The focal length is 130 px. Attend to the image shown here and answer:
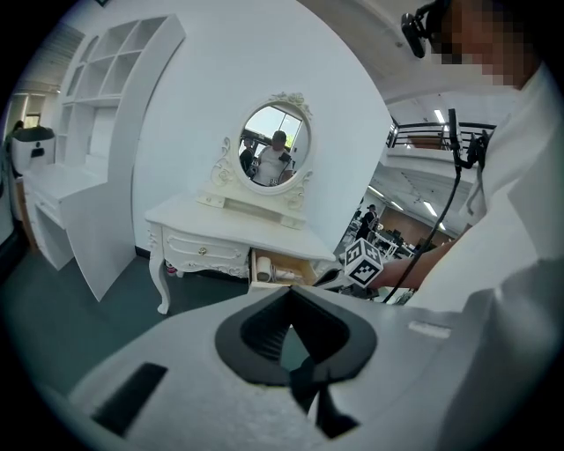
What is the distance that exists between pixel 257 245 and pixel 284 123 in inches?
32.18

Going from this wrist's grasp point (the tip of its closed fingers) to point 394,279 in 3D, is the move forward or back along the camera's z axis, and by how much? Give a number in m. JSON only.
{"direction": "forward", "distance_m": 0.146}

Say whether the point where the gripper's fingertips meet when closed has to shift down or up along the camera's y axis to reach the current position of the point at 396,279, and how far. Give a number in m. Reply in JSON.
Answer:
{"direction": "down", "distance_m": 0.080}

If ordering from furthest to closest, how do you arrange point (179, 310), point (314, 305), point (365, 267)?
1. point (179, 310)
2. point (365, 267)
3. point (314, 305)

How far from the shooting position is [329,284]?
13.16 inches

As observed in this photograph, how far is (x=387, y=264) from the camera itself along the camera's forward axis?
0.273m

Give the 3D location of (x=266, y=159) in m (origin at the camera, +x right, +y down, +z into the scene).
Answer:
(-0.128, -0.452, 0.863)

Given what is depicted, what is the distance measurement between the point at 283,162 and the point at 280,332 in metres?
0.967

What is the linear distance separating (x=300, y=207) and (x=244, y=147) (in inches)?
23.08

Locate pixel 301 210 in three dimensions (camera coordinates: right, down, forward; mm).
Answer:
(131, -110, 1030)

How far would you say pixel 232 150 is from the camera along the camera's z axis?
2.421 feet

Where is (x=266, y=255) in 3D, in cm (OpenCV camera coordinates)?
(-9.8, 15.9, 68.8)

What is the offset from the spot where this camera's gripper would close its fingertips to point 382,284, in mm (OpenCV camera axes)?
(241, 100, 167)

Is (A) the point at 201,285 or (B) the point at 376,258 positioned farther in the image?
(A) the point at 201,285

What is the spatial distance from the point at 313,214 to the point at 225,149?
81.4 cm

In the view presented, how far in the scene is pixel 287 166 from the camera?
90.9 cm

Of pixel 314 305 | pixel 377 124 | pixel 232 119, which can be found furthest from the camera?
pixel 377 124

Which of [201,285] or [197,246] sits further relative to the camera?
[201,285]

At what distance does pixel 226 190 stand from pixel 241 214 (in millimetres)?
188

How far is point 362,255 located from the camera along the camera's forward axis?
251mm

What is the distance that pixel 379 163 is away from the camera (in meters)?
2.729

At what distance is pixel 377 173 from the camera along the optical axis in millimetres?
3445

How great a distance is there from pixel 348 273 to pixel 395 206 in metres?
5.846

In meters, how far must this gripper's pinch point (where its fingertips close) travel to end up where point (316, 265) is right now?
0.709

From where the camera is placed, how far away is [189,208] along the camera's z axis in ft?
2.025

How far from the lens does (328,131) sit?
32.77 inches

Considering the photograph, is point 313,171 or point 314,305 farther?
point 313,171
